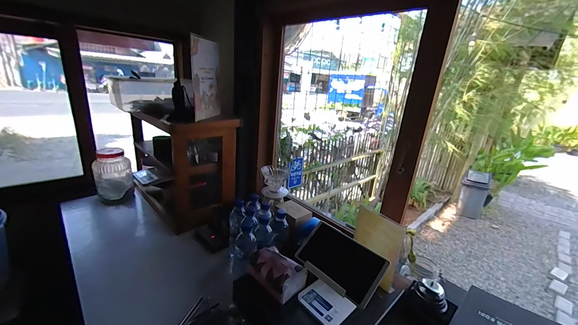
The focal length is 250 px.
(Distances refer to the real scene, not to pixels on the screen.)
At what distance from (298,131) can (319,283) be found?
2.100 m

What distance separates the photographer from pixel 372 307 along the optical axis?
653 millimetres

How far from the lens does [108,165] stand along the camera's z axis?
1.111 m

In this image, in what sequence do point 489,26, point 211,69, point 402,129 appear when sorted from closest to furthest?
point 402,129 < point 211,69 < point 489,26

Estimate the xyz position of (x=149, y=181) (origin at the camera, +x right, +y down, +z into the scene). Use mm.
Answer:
(-586, 82, 1042)

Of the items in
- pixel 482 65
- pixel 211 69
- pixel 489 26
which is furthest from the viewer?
pixel 482 65

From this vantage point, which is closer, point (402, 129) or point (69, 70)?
point (402, 129)

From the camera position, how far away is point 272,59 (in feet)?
3.443

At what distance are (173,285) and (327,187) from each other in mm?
2207

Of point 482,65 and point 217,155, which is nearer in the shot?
point 217,155

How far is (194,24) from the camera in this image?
1178 mm

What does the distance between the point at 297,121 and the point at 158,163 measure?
1.797 meters

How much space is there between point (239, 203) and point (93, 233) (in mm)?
599

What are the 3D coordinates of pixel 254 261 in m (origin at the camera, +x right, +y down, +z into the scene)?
(-0.098, 0.279, 0.697)

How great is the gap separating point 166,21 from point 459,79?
2461mm

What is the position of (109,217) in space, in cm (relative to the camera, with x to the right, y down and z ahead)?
(-80.4, 24.8, 110.8)

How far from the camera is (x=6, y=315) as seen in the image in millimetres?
849

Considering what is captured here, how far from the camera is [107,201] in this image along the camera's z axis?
3.786 feet

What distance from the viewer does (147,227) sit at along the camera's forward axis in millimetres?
1136

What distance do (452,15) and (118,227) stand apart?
140.0 cm

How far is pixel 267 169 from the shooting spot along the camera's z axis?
966mm

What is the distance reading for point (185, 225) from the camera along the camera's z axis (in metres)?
1.035

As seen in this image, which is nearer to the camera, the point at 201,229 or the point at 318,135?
the point at 201,229
